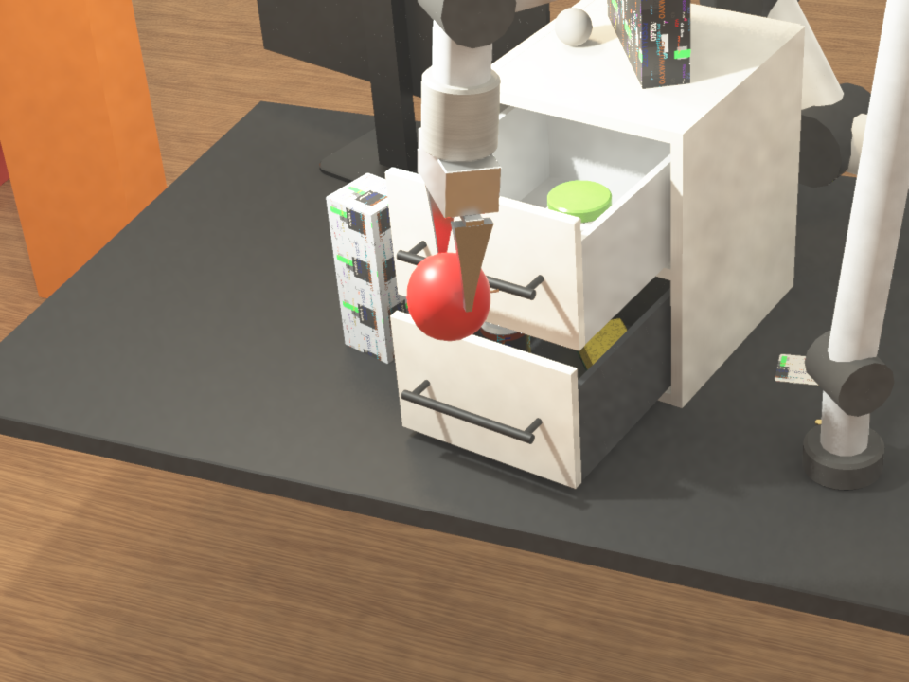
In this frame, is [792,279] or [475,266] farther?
[792,279]

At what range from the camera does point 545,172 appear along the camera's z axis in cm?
202.6

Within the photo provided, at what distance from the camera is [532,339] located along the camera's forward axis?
205.2 cm

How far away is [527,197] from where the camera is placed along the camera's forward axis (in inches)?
78.67

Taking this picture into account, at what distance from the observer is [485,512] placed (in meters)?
1.82

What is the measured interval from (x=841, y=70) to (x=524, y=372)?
2.66 metres

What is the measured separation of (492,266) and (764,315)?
0.48 m

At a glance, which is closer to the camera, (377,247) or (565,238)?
(565,238)

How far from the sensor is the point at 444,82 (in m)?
1.42

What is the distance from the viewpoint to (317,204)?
94.37 inches

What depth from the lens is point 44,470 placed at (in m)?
3.09

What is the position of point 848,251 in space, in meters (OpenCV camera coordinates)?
(0.386, -0.088, 1.683)

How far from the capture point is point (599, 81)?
73.41 inches

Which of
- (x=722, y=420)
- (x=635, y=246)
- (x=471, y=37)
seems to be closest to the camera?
(x=471, y=37)

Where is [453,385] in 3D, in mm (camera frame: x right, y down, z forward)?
(-2, 48, 1846)

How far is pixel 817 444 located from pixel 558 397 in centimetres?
28.8

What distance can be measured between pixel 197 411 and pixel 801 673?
1.06m
